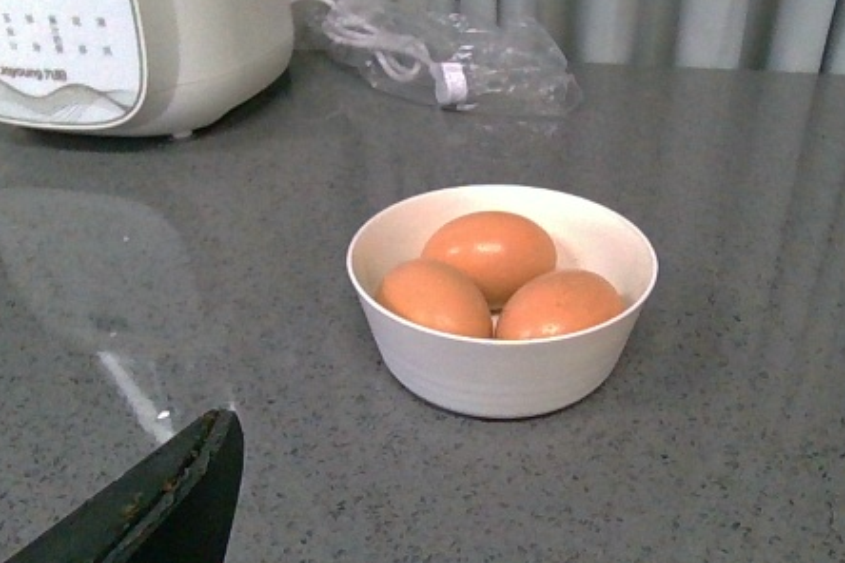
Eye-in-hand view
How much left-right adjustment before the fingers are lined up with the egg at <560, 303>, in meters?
right by 0.021 m
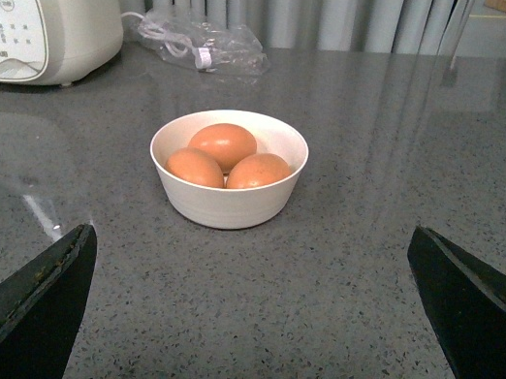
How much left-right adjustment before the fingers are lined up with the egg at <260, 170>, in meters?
right by 0.023 m
